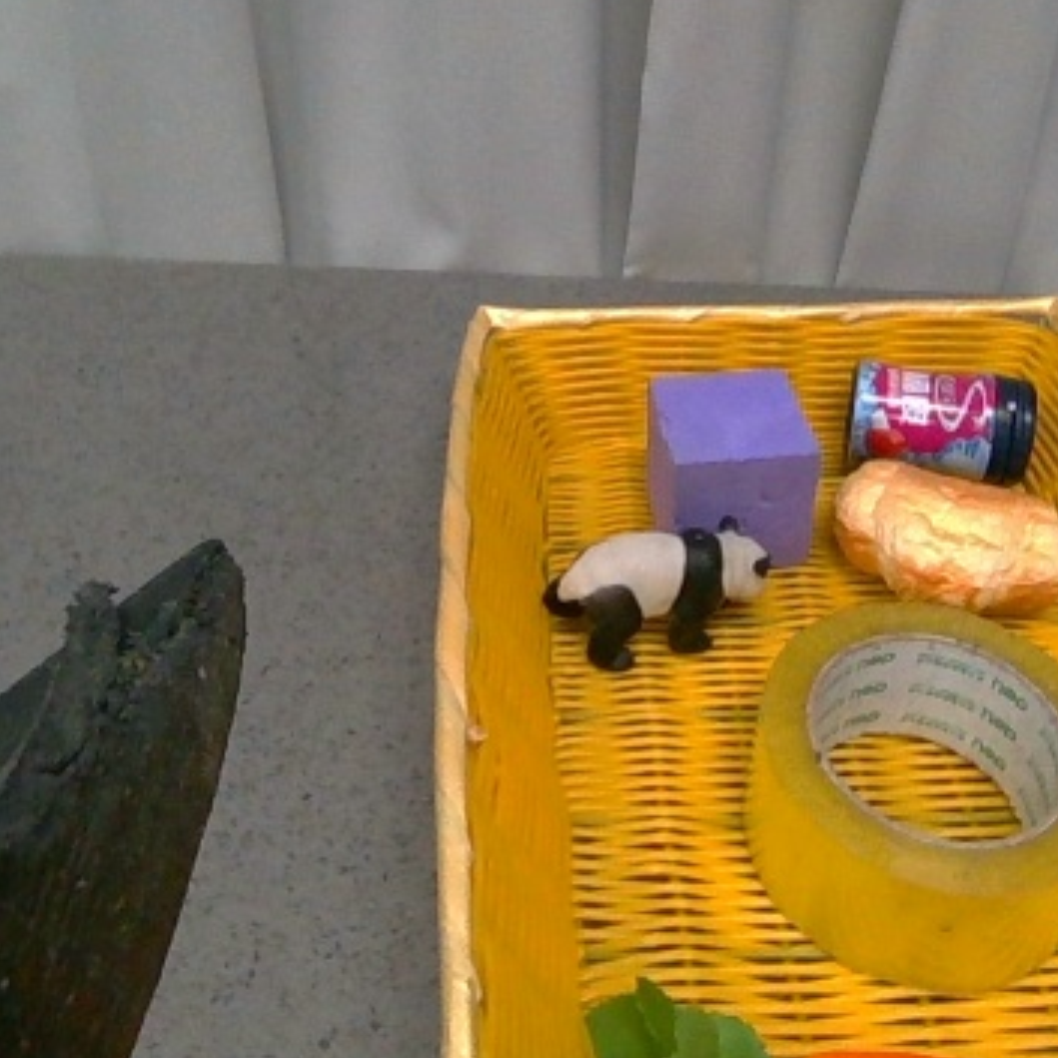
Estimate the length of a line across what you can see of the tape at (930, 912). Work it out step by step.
Actual size ~ 12.1 cm
Edges: (850, 967), (996, 625)
Size in the image = sqrt((996 - 850)**2 + (967 - 625)**2) = 372 px
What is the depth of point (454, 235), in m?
0.700
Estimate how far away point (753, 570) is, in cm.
45.5
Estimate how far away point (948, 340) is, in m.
0.574
